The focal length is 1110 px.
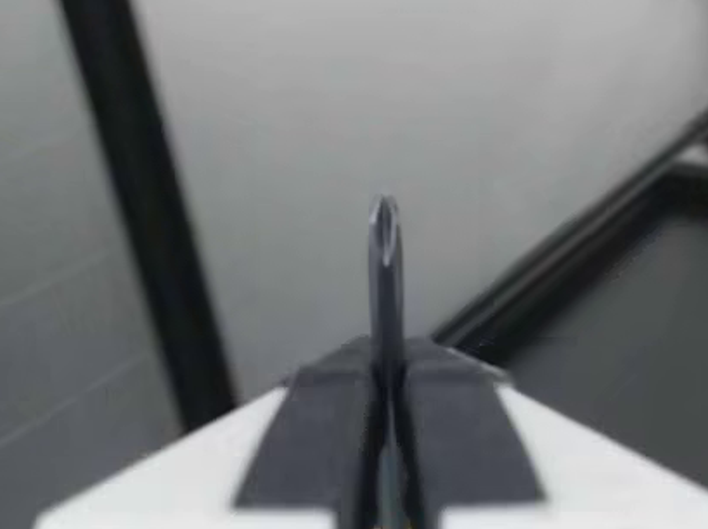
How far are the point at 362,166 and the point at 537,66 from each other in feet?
0.512

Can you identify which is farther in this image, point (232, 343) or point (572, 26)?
point (572, 26)

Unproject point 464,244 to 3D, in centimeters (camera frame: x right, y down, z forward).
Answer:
(6.1, -1.1, 61.2)

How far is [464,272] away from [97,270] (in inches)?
9.84

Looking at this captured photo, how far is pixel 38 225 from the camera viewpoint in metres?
0.402

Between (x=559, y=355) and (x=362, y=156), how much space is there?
153 mm

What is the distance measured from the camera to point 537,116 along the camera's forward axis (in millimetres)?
642

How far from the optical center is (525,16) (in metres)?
0.612

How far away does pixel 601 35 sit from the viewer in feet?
2.233

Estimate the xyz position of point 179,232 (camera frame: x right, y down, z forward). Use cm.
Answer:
(-6.5, -1.2, 41.4)

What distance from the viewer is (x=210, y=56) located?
0.447 metres

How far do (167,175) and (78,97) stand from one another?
0.041 meters

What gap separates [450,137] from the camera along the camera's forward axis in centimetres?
58.1

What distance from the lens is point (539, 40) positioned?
627mm

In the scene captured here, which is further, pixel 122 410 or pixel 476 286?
pixel 476 286

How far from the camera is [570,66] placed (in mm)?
659

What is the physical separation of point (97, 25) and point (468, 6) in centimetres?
25.4

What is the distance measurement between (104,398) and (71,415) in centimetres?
1.6

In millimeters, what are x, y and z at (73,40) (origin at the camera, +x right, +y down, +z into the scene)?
(-92, -73, 370)

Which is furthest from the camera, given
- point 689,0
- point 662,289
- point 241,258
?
point 689,0

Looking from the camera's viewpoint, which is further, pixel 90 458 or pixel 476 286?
pixel 476 286

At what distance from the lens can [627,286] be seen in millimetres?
636

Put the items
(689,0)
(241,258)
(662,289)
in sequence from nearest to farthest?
(241,258) < (662,289) < (689,0)
